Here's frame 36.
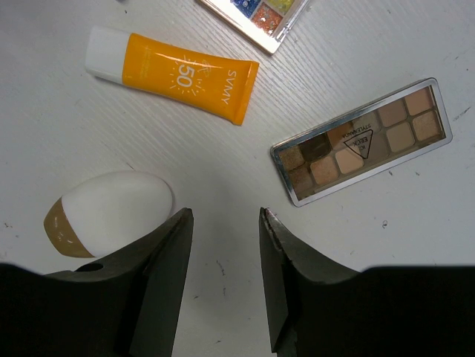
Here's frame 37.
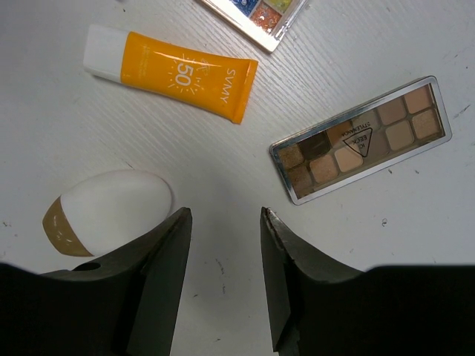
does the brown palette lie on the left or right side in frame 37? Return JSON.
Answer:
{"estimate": "right"}
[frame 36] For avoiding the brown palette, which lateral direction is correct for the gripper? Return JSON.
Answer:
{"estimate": "left"}
